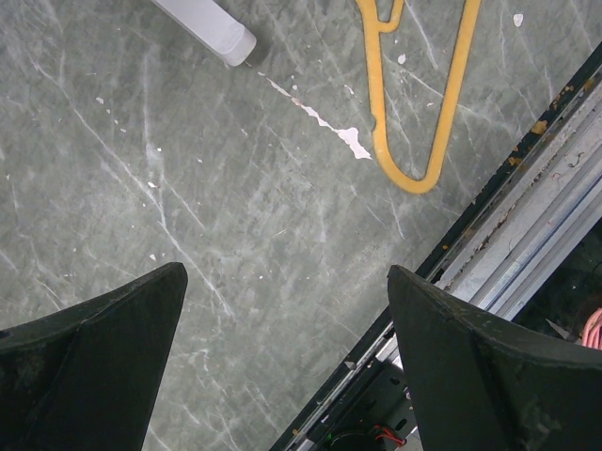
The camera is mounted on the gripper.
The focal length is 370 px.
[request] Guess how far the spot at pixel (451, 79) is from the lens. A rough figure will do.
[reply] About 324 mm.
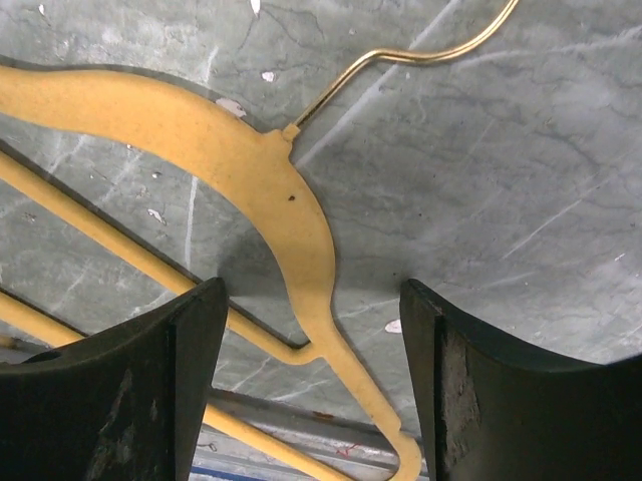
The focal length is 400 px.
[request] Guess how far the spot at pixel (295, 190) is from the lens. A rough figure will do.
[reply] About 124 mm.
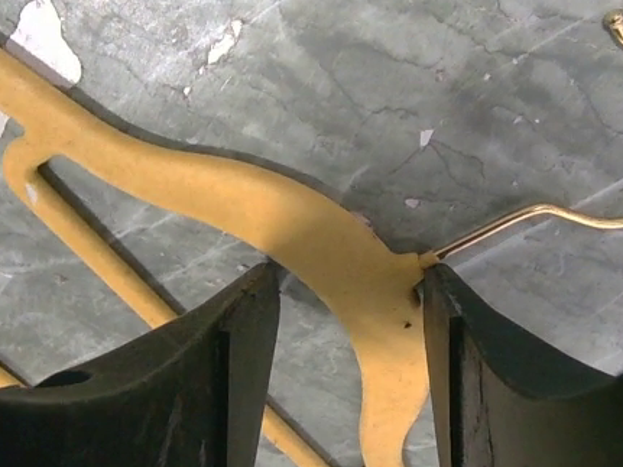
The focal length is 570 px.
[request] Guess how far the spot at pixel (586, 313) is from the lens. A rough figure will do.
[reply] About 152 mm.
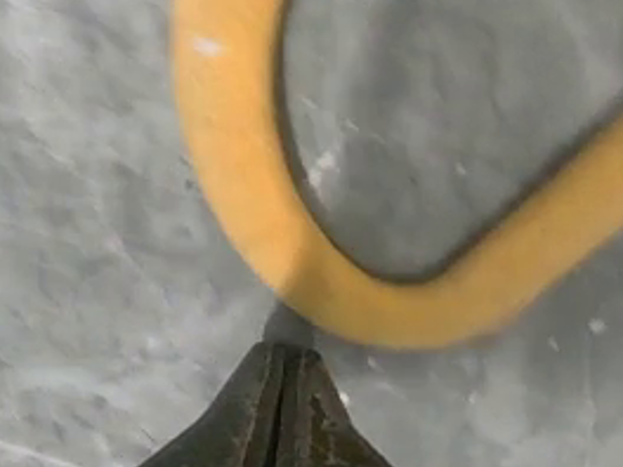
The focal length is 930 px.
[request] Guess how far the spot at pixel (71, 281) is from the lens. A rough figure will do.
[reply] About 144 mm.
